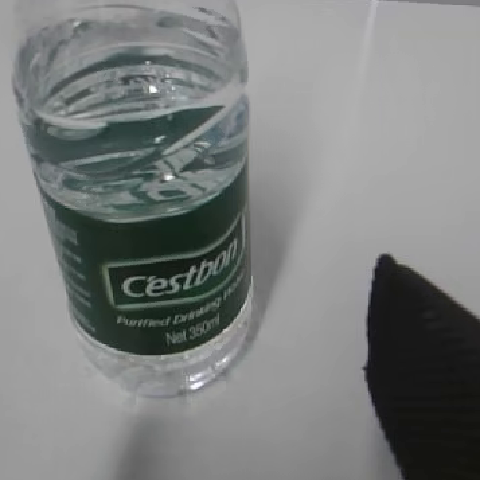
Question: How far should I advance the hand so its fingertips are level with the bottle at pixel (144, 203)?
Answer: 0.044 m.

